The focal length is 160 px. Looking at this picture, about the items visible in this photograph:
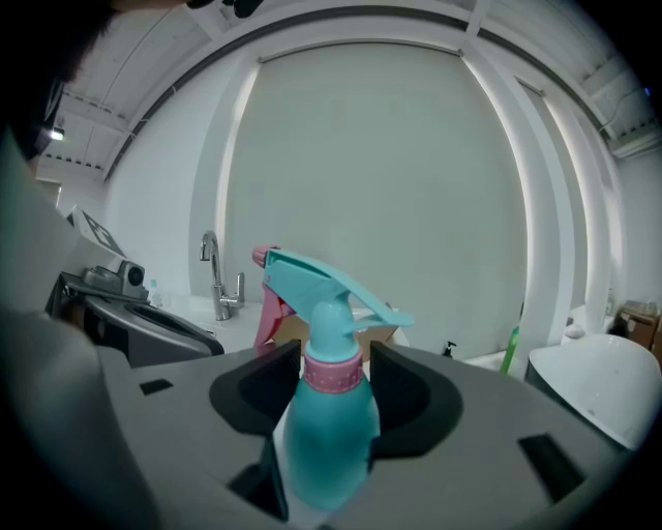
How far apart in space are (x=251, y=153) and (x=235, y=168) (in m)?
0.118

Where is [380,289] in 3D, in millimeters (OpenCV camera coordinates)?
(187, 101, 600)

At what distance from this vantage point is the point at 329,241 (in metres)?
0.618

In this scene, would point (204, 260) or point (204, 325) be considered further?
point (204, 325)

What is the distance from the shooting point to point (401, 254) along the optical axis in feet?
1.902

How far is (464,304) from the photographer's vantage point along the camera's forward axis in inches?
21.53

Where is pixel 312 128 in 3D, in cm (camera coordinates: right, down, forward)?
(-9.5, -63.5, 59.7)

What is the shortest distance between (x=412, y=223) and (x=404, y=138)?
0.393 metres

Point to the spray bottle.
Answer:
(330,436)

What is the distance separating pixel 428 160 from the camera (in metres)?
0.535

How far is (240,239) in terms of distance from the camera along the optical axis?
680 mm

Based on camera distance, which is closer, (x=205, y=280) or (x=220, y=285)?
(x=220, y=285)

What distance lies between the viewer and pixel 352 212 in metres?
0.598

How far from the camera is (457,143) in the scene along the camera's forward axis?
1.649ft

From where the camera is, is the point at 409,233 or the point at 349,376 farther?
the point at 409,233

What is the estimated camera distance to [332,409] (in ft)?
0.220

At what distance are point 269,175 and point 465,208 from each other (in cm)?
88.5

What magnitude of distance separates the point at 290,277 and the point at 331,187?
60.0cm
